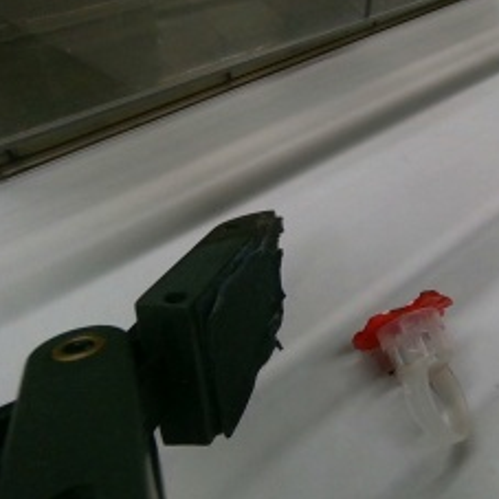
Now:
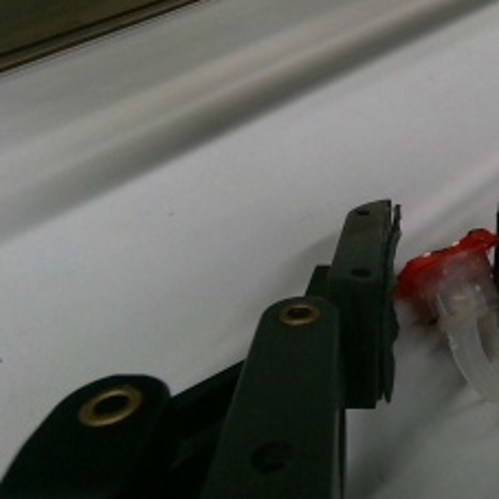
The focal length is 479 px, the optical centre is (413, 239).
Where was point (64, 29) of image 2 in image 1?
[92, 128]
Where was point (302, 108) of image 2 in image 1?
[292, 188]
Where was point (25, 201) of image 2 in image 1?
[53, 274]
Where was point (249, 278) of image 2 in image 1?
hidden
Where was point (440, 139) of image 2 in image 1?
[412, 211]
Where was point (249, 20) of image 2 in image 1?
[248, 115]
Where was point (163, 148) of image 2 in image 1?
[173, 226]
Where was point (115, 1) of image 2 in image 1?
[135, 103]
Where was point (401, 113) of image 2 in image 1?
[378, 189]
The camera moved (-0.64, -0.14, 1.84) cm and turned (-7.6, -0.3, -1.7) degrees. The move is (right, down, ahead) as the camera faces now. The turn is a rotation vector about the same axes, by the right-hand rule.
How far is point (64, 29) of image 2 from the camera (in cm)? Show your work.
Same point in image 1: (92, 128)
Lens distortion: small
Without the rotation = (92, 128) rotated by (7.6, 0.3, 1.7) degrees = (87, 49)
Shift in x = 87 - 64 = 23 px
Pixels from centre = 87 - 413 = -326 px
Depth = (focal length * move right - pixels from centre * move ahead) / shift = (479 * (-0.64) - (-326) * 1.84) / 23 = (-306.56 - (-599.84)) / 23 = 293.28 / 23 = 12.8 cm
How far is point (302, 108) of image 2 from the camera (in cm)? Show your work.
Same point in image 1: (292, 188)
Lens distortion: small
Without the rotation = (292, 188) rotated by (7.6, 0.3, 1.7) degrees = (294, 119)
Shift in y = 119 - 108 = 11 px
Pixels from centre = 119 - 239 = -120 px
Depth = (focal length * move down - pixels from centre * move ahead) / shift = (479 * (-0.14) - (-120) * 1.84) / 11 = (-67.06 - (-220.8)) / 11 = 153.74 / 11 = 14.0 cm
